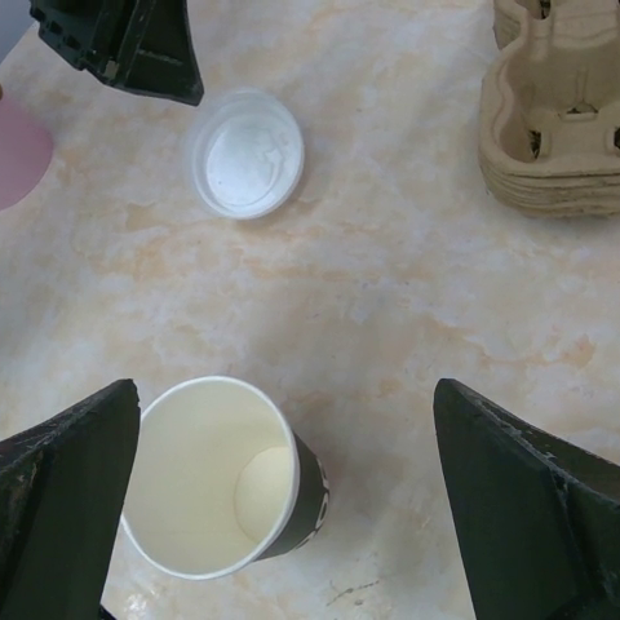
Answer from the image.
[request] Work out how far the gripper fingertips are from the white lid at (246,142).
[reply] About 0.316 m.
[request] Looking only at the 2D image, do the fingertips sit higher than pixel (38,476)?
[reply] Yes.
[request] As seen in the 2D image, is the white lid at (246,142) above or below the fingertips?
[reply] Above.
